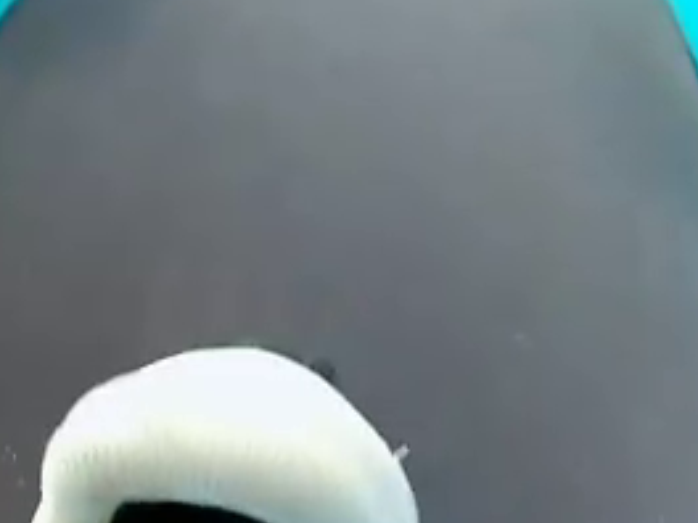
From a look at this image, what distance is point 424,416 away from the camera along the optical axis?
0.577 feet

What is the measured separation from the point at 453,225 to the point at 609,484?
0.371 feet

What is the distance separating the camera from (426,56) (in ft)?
0.834

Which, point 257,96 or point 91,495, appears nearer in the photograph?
point 91,495

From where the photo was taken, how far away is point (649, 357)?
0.205m

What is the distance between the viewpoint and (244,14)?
248mm

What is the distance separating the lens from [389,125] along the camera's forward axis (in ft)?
0.750

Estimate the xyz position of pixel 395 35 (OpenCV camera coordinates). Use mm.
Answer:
(25, -112, 258)

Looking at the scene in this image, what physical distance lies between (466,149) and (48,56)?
0.623ft

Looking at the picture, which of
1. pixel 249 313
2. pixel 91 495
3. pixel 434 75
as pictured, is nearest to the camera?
pixel 91 495

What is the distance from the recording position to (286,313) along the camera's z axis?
0.183 meters

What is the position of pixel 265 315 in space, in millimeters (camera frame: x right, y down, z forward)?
(-27, 18, 181)

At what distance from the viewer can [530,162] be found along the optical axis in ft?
0.773

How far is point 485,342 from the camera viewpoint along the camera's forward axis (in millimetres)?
192

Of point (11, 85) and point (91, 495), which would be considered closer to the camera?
point (91, 495)

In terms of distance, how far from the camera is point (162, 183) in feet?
0.647

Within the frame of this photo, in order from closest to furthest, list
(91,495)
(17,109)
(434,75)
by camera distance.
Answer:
(91,495) → (17,109) → (434,75)

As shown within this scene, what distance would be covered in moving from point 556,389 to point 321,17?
0.644ft

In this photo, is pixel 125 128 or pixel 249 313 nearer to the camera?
pixel 249 313

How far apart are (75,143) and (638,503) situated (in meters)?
0.259

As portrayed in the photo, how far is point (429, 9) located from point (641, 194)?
0.139m

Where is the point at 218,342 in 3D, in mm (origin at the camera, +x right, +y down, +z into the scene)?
(-42, 26, 174)

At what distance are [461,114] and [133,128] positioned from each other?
13.8cm
